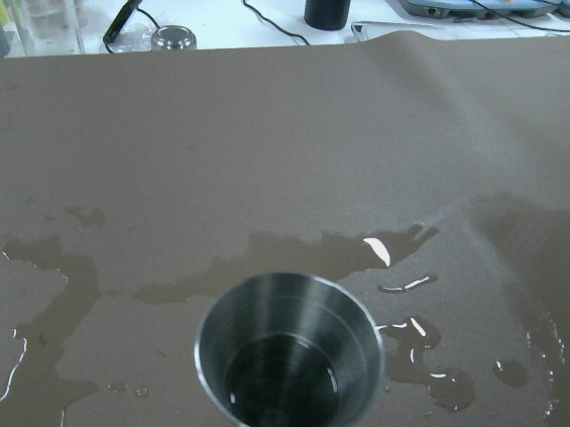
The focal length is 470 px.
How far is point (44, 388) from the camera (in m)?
0.224
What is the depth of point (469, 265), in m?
0.296
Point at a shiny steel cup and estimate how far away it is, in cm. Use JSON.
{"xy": [290, 348], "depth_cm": 15.2}
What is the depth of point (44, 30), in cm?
45.8
